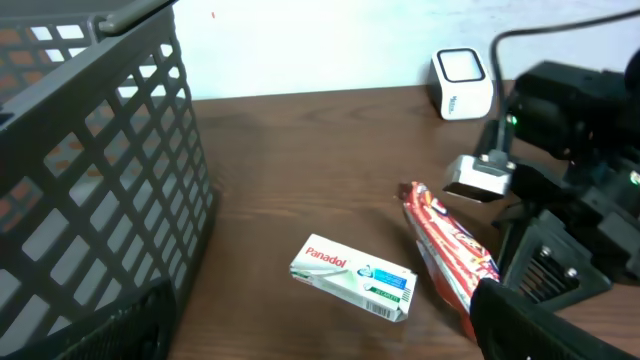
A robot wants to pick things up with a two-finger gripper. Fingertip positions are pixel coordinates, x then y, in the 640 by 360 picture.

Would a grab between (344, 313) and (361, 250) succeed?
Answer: Yes

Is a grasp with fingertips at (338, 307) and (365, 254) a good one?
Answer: No

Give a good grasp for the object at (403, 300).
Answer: [[331, 309], [344, 242]]

